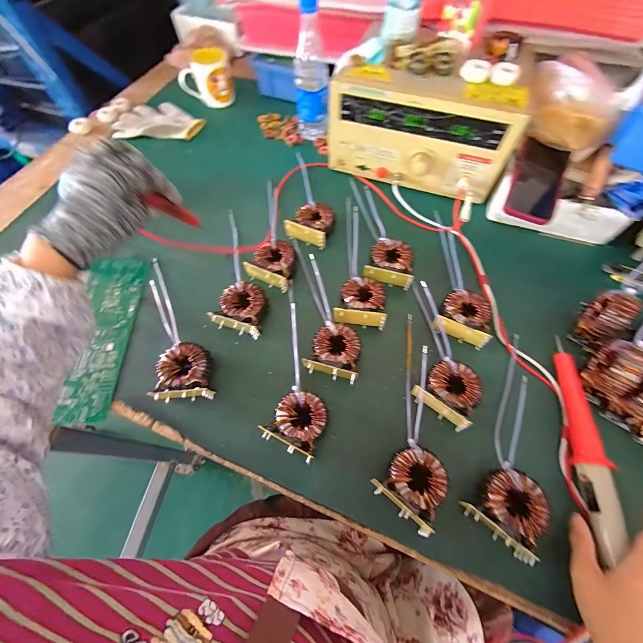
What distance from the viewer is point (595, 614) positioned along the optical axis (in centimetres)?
28.5

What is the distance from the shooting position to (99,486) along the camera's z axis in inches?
43.29

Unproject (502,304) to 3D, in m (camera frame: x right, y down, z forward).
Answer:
(0.315, -0.030, 0.520)

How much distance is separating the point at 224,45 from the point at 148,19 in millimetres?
402

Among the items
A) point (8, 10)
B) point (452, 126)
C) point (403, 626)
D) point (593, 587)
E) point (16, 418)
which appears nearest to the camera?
point (16, 418)

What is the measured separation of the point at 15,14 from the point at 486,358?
112.3cm

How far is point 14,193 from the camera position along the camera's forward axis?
0.63m

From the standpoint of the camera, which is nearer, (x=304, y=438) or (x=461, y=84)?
(x=304, y=438)

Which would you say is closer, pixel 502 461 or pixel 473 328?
pixel 502 461

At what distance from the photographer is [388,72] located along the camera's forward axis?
48.8cm

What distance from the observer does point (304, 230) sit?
52.5 cm

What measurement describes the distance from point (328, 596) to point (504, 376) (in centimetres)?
34.8

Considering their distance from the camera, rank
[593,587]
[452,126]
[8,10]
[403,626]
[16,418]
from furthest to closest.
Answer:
[8,10] > [452,126] > [403,626] > [593,587] > [16,418]

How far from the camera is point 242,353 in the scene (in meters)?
0.46

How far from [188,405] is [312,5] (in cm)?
67.8

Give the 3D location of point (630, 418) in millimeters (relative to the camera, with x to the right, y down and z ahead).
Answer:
(394, 124, 380)

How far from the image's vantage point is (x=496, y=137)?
472 millimetres

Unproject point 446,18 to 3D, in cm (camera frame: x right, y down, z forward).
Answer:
(21.0, -51.2, 50.3)

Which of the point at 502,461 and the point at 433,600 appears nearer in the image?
the point at 502,461

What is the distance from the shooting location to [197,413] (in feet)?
1.38

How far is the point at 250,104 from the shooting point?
0.80 metres

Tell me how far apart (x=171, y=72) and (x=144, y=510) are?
46.17 inches

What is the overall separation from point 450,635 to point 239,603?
0.38m
